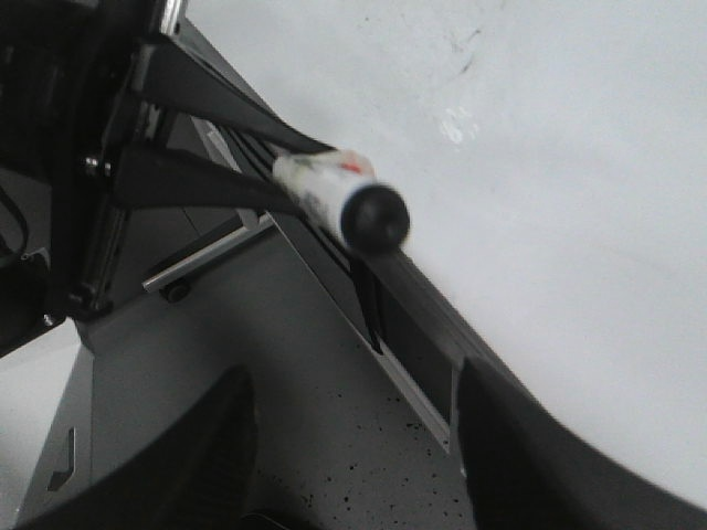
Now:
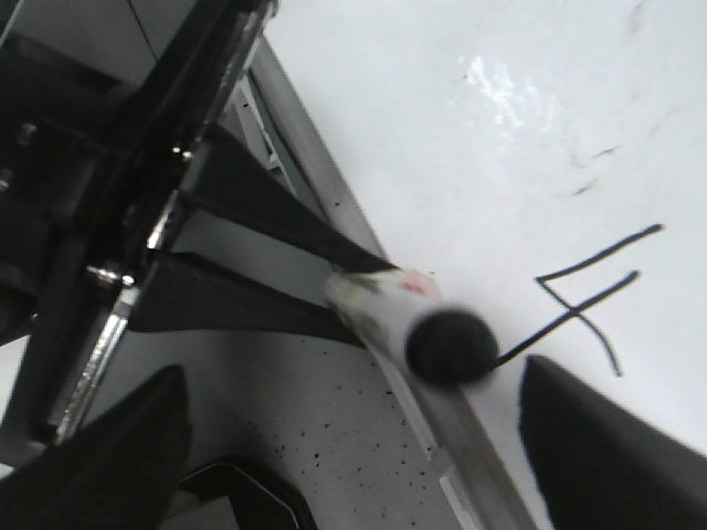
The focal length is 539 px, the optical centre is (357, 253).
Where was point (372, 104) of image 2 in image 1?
[304, 65]
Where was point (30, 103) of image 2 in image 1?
moved
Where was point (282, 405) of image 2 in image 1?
[305, 455]
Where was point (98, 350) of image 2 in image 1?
moved
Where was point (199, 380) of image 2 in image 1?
hidden
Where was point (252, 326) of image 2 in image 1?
moved
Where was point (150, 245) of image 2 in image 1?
moved
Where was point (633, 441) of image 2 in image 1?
on the gripper
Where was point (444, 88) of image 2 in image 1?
[355, 32]
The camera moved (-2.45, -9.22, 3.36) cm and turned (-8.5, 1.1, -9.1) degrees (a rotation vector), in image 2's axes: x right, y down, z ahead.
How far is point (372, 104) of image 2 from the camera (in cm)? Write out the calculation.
In image 1: (304, 65)
Lens distortion: small
With the camera's turn undone = (304, 65) rotated by (8.5, -1.1, 9.1) degrees = (329, -38)
Shift in y = -38 − 104 = -142 px
Pixels from centre = -38 − 253 = -291 px
Depth = (focal length × move down − pixels from centre × move ahead) / shift = (539 × (-9.22) − (-291) × 3.36) / (-142) = (-4969.58 − (-977.76)) / (-142) = -3991.82 / (-142) = 28.1 cm
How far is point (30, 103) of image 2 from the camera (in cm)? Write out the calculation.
In image 1: it moved, so can't triangulate
Depth by eye ≈ 13.9 cm
